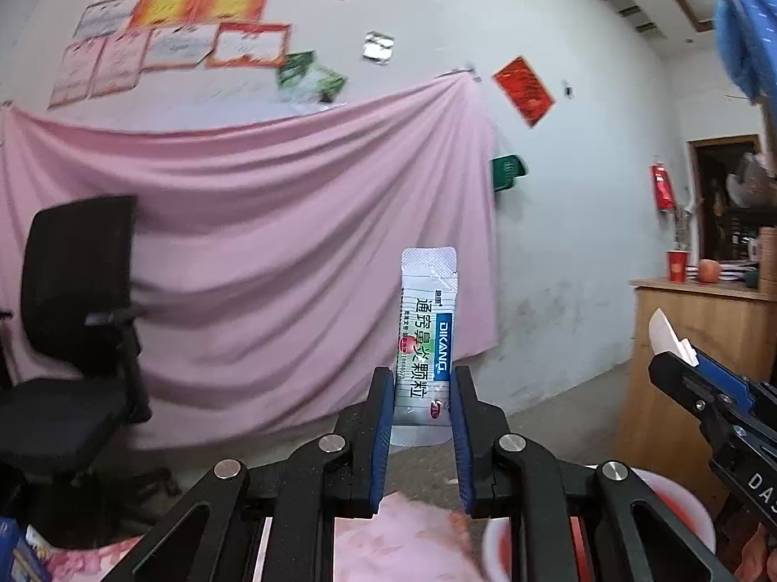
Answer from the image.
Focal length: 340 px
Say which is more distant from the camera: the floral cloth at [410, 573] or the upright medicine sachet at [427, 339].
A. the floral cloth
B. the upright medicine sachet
A
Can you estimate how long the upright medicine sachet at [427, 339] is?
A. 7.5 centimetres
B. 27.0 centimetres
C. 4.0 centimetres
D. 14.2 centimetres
A
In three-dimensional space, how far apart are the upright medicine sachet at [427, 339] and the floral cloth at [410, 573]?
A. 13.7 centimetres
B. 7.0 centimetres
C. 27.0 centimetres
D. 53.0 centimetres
C
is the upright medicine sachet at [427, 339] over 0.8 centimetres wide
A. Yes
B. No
A
